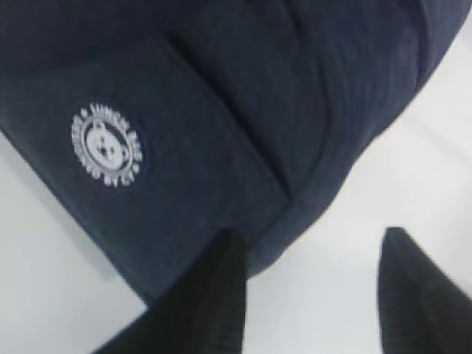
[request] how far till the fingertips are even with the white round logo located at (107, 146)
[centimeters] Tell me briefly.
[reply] 10.8 cm or so.
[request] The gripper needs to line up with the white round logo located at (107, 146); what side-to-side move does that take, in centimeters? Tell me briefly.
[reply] Estimate: 8.3 cm to the left.
